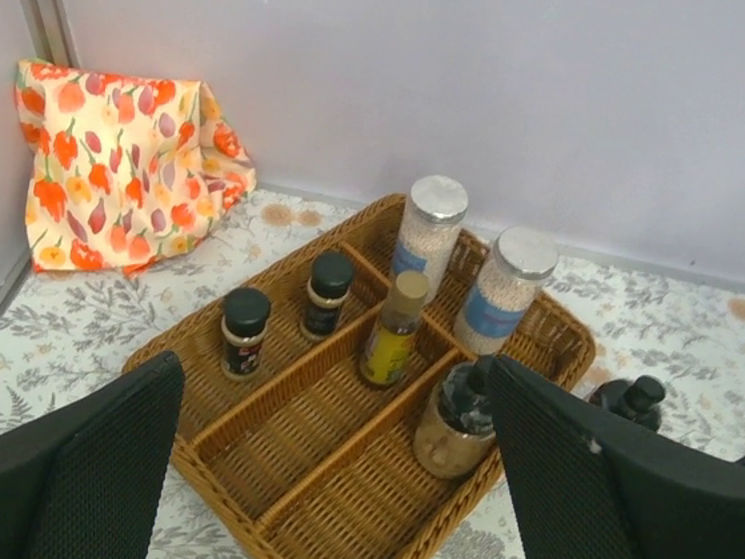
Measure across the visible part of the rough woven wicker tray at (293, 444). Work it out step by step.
Real size ≈ 30.2 cm
Opposite edges: (275, 265), (443, 540)
Apparent size = sqrt((443 - 275)^2 + (540 - 265)^2) = 322 px
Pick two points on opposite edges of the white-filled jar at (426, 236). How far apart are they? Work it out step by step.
Real size ≈ 5.6 cm
Opposite edges: (400, 228), (454, 245)
Apparent size = sqrt((454 - 400)^2 + (245 - 228)^2) = 57 px
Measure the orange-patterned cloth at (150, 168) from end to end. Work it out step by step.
Real size ≈ 25.0 cm
Opposite edges: (35, 165), (254, 171)
Apparent size = sqrt((254 - 35)^2 + (171 - 165)^2) = 219 px
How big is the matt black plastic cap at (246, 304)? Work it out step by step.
Real size ≈ 4.3 cm
Opposite edges: (246, 287), (246, 336)
Apparent size = 336 - 287 = 49 px
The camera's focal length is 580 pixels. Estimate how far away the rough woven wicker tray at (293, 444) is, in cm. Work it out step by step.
Depth = focal length * real size / apparent size = 580 * 30.2 / 322 = 54.4 cm
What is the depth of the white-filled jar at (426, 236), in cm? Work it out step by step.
Depth = focal length * real size / apparent size = 580 * 5.6 / 57 = 57.0 cm
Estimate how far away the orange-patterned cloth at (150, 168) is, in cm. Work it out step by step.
Depth = focal length * real size / apparent size = 580 * 25.0 / 219 = 66.2 cm
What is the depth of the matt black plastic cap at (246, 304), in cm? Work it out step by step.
Depth = focal length * real size / apparent size = 580 * 4.3 / 49 = 50.9 cm
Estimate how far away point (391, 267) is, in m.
0.635
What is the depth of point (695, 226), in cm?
72.1
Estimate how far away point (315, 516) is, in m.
0.496
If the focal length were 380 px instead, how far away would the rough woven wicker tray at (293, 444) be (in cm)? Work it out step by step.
Depth = focal length * real size / apparent size = 380 * 30.2 / 322 = 35.6 cm
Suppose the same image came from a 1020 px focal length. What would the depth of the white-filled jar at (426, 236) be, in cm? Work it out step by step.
Depth = focal length * real size / apparent size = 1020 * 5.6 / 57 = 100.2 cm
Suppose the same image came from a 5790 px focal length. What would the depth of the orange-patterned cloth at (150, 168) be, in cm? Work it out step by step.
Depth = focal length * real size / apparent size = 5790 * 25.0 / 219 = 661.0 cm
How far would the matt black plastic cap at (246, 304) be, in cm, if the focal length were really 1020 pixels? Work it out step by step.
Depth = focal length * real size / apparent size = 1020 * 4.3 / 49 = 89.5 cm
